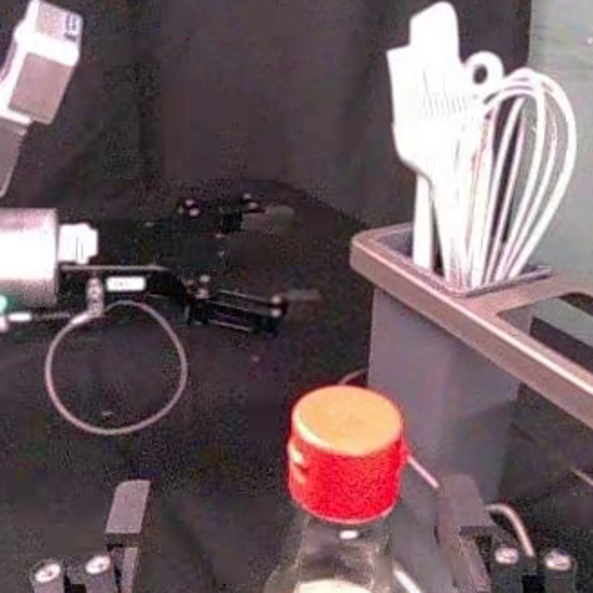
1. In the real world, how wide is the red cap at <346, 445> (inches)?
1.2 inches, roughly.
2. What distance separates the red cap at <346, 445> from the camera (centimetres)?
Roughly 17.5 centimetres.
